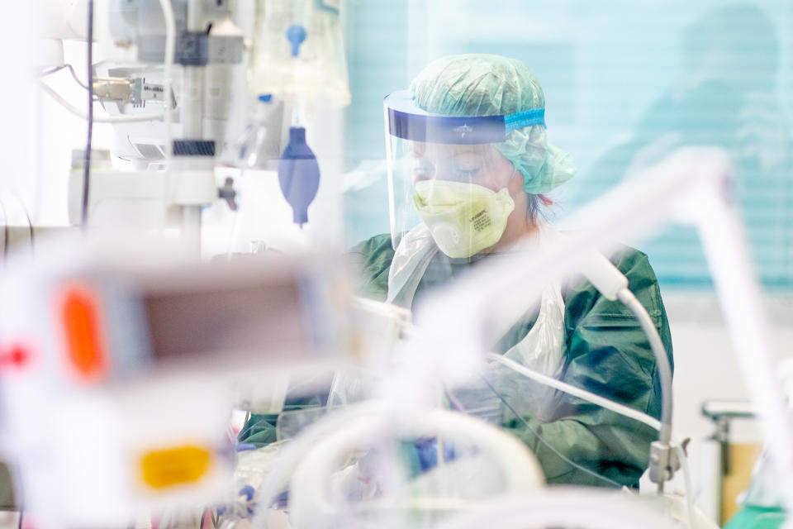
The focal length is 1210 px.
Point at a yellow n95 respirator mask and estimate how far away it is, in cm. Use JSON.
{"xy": [462, 215], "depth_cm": 156.2}
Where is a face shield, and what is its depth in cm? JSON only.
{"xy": [450, 174], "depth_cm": 154.8}
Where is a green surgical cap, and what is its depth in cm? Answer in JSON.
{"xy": [496, 98], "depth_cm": 154.4}
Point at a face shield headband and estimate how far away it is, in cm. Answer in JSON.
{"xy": [451, 126], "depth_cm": 152.3}
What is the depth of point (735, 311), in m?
0.93
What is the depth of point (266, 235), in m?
1.16
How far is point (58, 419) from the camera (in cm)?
90.8
